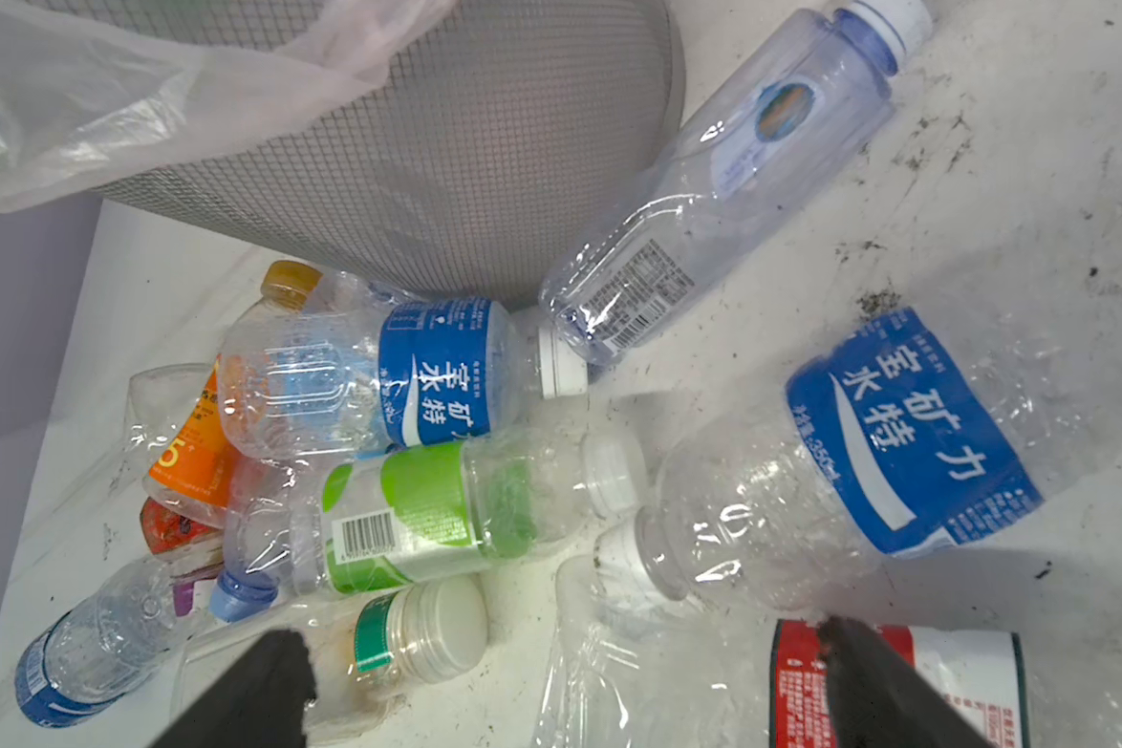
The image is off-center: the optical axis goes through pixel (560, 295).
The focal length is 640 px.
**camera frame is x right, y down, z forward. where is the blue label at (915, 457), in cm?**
10.0, 4.4, 18.0

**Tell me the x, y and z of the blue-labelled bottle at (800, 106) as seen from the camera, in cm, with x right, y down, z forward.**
9.3, -6.5, 24.6

